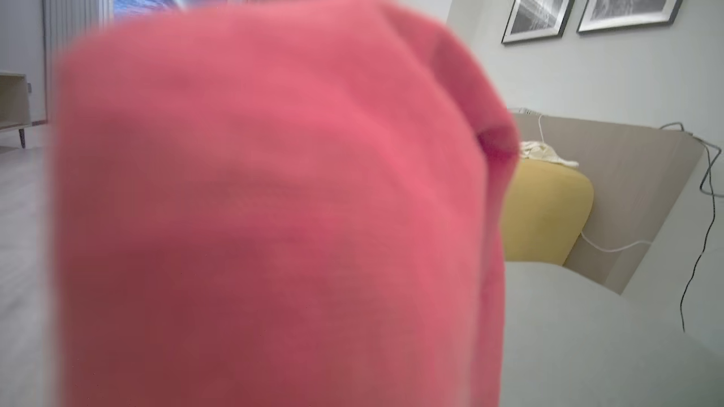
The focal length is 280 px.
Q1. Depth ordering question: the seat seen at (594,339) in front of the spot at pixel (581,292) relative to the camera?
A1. yes

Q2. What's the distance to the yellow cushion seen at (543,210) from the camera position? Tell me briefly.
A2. 39.8in or so.

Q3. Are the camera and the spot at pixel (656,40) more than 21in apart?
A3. yes

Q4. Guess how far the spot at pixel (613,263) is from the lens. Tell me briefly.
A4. Estimated at 38.8in.

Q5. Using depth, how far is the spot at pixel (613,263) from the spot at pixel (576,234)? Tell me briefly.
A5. Around 5.8in, point to point.

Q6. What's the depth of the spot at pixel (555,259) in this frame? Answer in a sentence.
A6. It's 41.8in away.

